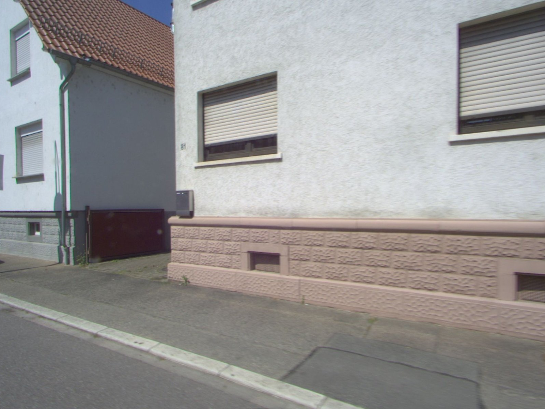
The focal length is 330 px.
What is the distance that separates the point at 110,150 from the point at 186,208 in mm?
4561

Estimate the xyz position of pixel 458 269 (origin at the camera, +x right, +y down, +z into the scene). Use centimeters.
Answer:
(222, 75, 407)

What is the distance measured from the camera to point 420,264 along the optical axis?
13.9 ft

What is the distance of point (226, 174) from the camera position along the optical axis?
5.95 metres

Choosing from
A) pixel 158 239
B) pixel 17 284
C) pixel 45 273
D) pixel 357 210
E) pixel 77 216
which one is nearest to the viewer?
pixel 357 210

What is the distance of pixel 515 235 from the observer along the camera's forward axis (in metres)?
3.79

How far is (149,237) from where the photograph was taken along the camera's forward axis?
402 inches

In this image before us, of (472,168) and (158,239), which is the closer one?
(472,168)

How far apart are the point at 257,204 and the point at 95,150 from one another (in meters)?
5.82

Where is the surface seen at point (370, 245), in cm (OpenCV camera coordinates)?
(133, 54, 458)

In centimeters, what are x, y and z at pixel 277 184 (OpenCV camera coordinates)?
(7, -31, 543)

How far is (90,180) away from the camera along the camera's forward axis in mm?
8868

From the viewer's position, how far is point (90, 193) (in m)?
8.84

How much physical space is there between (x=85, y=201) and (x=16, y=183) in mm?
3312

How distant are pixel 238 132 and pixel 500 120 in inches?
151

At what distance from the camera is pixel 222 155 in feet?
20.4

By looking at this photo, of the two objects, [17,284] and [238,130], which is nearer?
[238,130]

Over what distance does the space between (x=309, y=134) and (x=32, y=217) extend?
9152 mm

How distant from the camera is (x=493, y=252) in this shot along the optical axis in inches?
153

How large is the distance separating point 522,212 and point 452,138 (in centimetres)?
108

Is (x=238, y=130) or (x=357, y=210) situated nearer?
(x=357, y=210)

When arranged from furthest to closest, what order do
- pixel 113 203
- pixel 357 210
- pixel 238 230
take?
pixel 113 203, pixel 238 230, pixel 357 210

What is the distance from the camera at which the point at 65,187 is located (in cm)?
851
